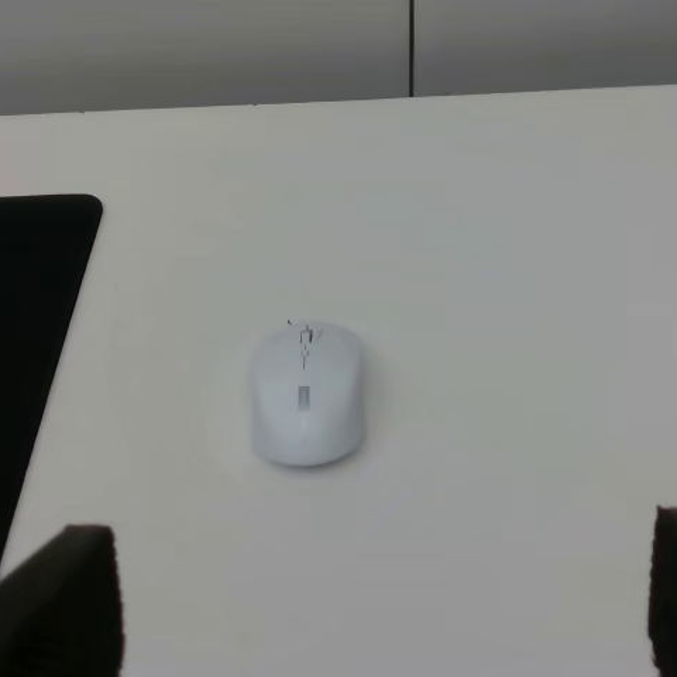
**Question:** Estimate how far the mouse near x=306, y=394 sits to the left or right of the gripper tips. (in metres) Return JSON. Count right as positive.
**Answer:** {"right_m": -0.020}

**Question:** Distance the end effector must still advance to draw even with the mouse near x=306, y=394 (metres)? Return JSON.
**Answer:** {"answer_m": 0.289}

